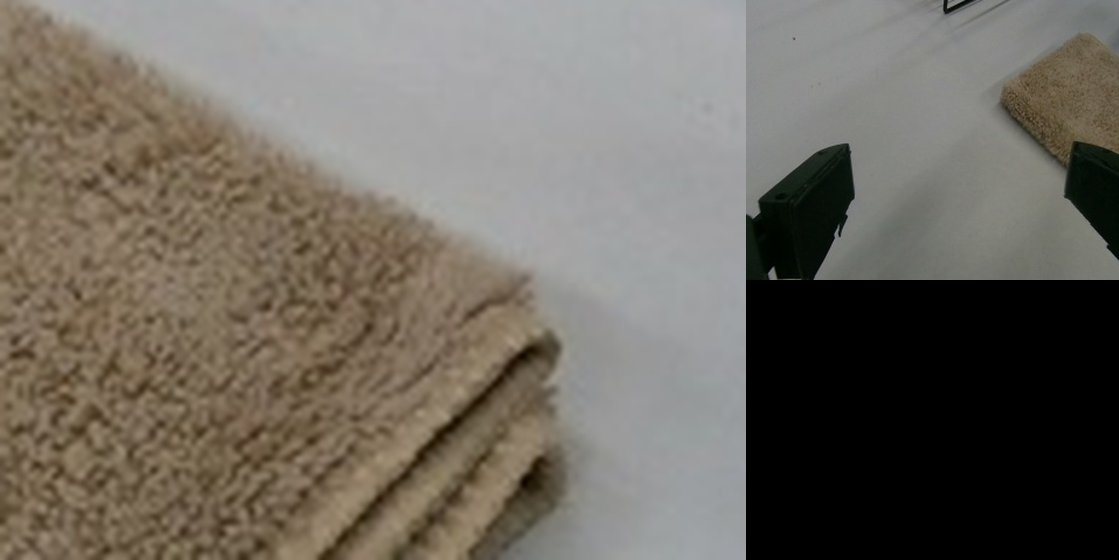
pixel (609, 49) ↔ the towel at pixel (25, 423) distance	108 mm
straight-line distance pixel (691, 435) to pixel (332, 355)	46 mm
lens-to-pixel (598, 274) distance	172 mm
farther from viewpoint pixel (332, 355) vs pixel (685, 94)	pixel (685, 94)
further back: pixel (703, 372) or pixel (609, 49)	pixel (609, 49)
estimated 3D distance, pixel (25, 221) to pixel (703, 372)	93 mm
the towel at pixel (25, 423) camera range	148 mm
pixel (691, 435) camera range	153 mm
